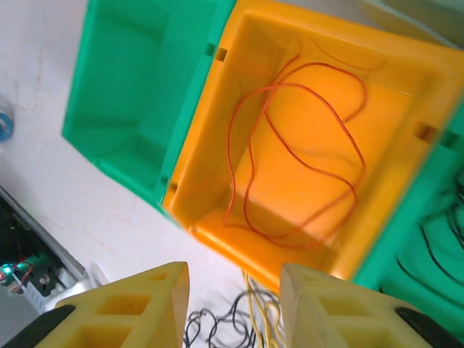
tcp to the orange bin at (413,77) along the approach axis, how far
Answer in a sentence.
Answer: The approach depth from the fingertips to the orange bin is about 7.8 centimeters.
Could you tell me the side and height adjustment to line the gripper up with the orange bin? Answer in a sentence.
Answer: To aim the arm at the orange bin, jog it 8.8 centimeters right and 5.2 centimeters up.
